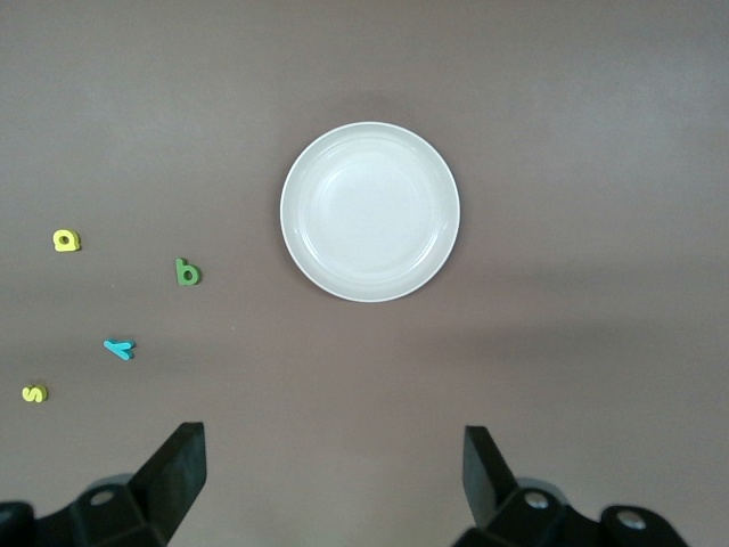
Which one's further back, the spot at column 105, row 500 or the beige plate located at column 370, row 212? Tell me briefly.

the beige plate located at column 370, row 212

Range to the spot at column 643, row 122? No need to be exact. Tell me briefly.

Estimated at 19 inches.

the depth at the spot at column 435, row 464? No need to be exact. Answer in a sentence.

The depth is 23 inches.

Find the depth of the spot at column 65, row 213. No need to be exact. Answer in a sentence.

That's 20 inches.

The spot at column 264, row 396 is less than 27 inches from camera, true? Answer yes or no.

yes

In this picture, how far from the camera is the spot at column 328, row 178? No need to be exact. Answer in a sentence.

I'd estimate 20 inches.

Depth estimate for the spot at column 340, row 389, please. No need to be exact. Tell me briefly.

Around 22 inches.

